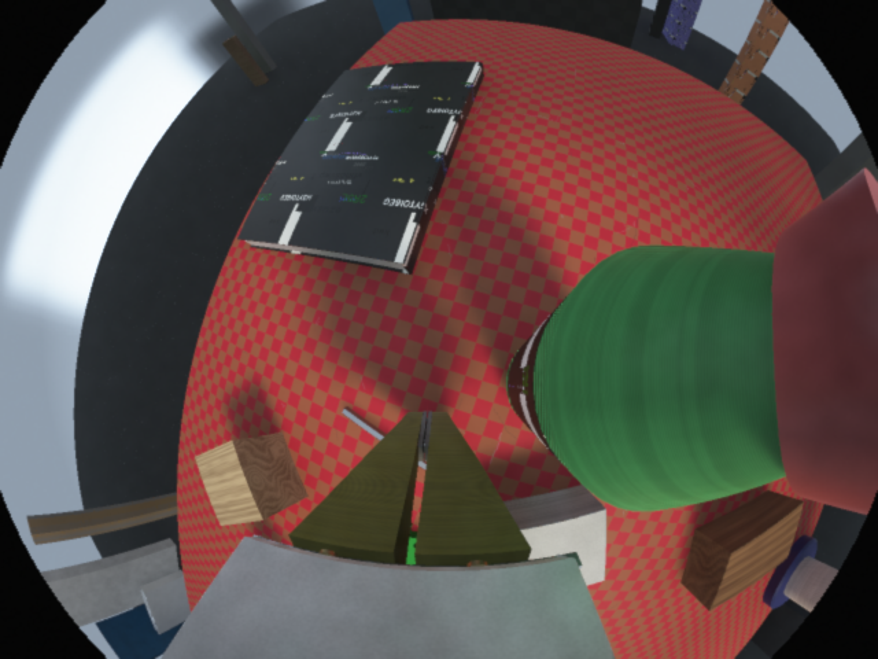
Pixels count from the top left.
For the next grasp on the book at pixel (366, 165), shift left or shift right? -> Left.
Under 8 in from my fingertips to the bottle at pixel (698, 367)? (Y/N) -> Y.
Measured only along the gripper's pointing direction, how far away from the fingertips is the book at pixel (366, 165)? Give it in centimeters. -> 5.1 cm.
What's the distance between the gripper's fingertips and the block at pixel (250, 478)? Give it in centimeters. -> 11.2 cm.
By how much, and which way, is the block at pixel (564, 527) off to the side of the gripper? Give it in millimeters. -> Right 65 mm.
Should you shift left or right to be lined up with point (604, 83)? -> Right.
